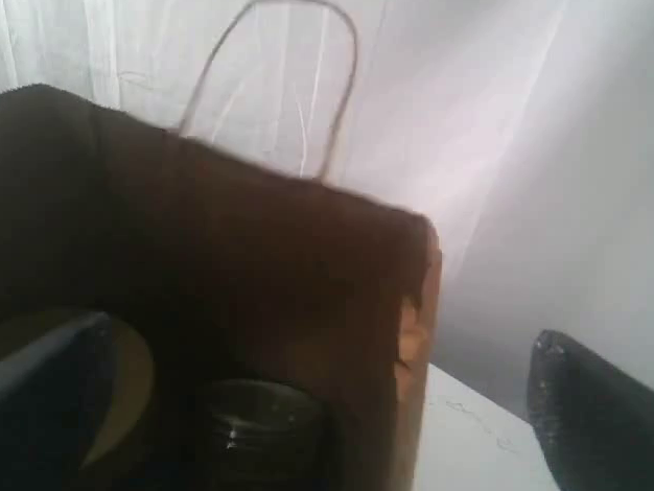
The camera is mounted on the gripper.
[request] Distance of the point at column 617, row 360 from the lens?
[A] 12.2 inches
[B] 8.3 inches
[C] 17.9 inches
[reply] [C]
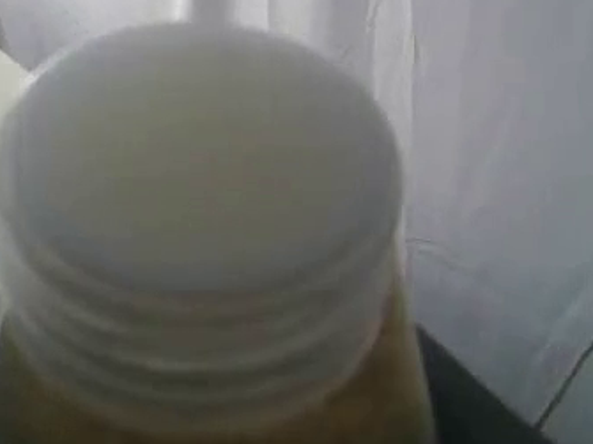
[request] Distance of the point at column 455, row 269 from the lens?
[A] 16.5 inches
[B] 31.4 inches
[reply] [B]
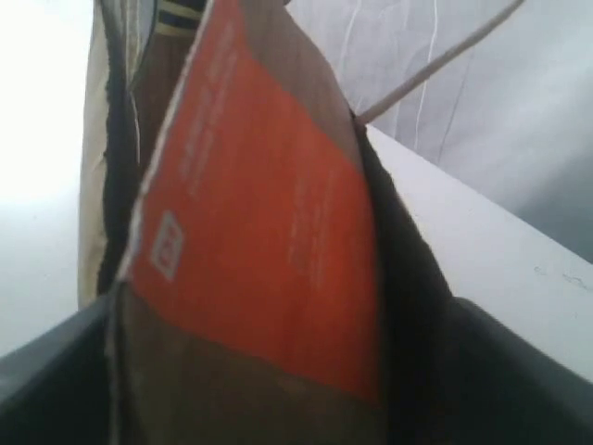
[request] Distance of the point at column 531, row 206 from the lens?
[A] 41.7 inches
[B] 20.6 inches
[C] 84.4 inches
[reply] [B]
